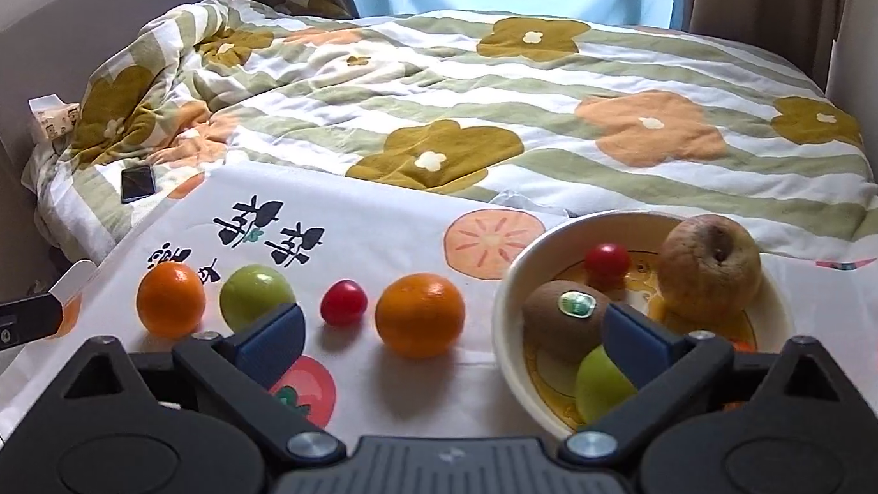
**Compare the cherry tomato at x=342, y=307 and the small orange at x=420, y=313. Which is longer in real life? Format: JSON**
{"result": "small orange"}

**Using the kiwi as the anchor, say whether the green fruit at x=254, y=290 is right or left of it in the image. Format: JSON**
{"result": "left"}

**Using the wrist camera's axes, express the position of the green fruit at x=254, y=290 relative to the small orange at x=420, y=313 as left/right, up/down and forward/back distances. [centimeters] Use signs: + is right and up and forward. Format: JSON**
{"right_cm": -11.5, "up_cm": 0.7, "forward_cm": 1.6}

